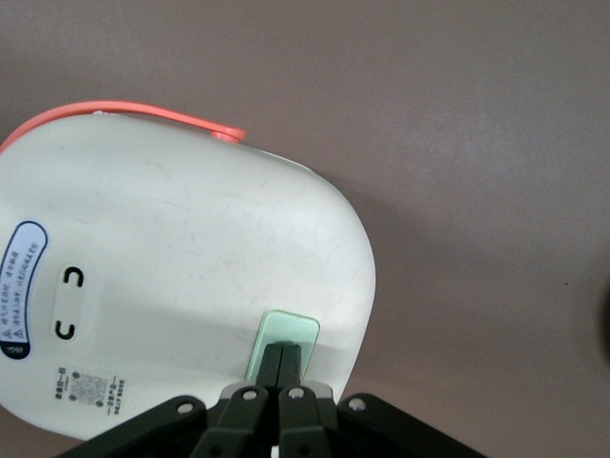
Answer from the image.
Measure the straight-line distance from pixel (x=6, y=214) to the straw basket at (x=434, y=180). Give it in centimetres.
No straw basket in this image
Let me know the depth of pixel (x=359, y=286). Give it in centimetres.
16.4 centimeters
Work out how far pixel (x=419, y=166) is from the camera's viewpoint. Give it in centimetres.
32.9 centimeters
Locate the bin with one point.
Not in the image
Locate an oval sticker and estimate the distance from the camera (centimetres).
(x=19, y=291), 15.3 centimeters
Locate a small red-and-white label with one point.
No small red-and-white label in this image
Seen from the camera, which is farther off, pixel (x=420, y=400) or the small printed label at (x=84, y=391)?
Pixel (x=420, y=400)
